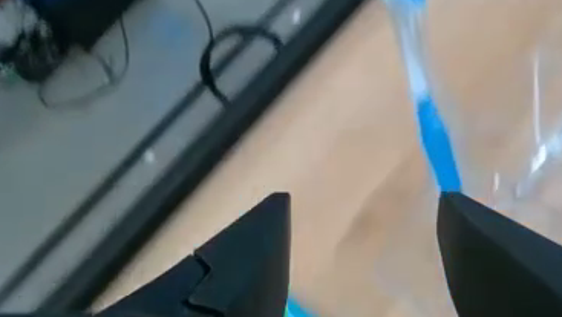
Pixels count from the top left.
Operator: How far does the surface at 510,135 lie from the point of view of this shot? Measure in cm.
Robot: 28 cm
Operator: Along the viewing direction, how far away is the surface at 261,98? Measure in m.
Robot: 0.36 m
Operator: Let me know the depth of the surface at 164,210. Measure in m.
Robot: 0.34 m
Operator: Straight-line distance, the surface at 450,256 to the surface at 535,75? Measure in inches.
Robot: 10 in
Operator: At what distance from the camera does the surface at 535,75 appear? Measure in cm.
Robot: 29 cm
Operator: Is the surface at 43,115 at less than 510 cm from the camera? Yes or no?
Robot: Yes
